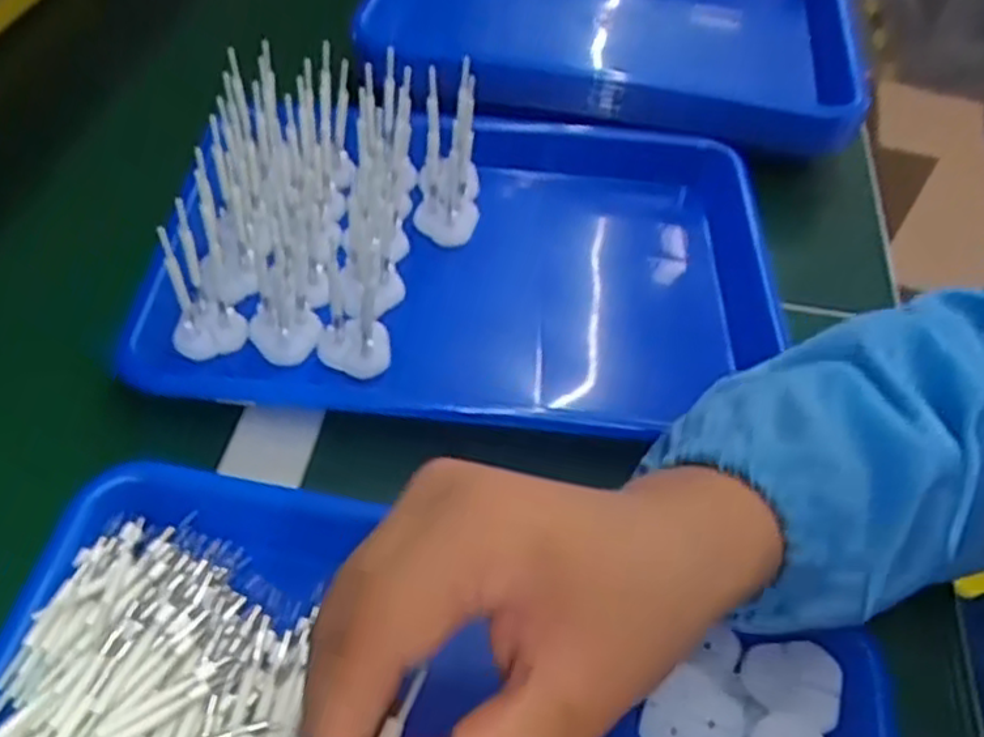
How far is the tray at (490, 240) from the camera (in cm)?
46.6
